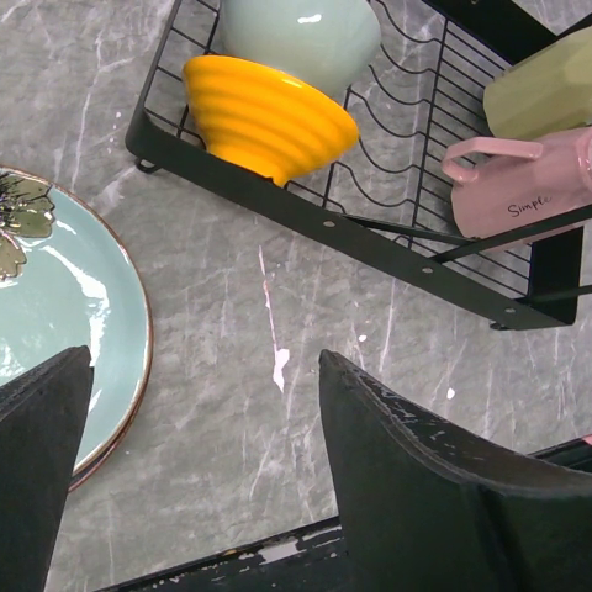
Someone directly in front of the camera, looking back at it, wants to face the pink mug. Should they turn left or right?

Left.

Which way should the pink mug slide to reach the nearer side edge of the photo, right or left?

Right.

